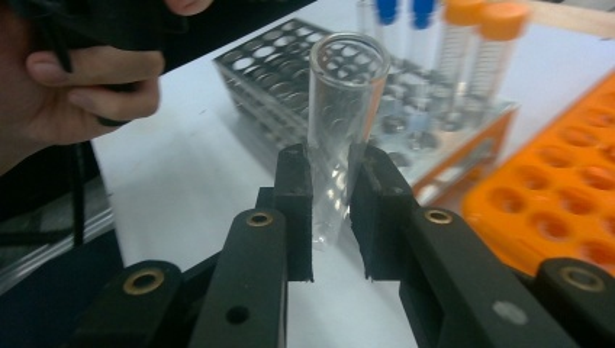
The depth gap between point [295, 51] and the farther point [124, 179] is 5 centimeters.
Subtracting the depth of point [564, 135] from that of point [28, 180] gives 99 centimeters.
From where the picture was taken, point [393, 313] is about 19 centimeters away.
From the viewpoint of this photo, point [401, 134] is 18 centimeters away.
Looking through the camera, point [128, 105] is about 18 centimeters away.
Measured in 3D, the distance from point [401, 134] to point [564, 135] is 10 centimeters.
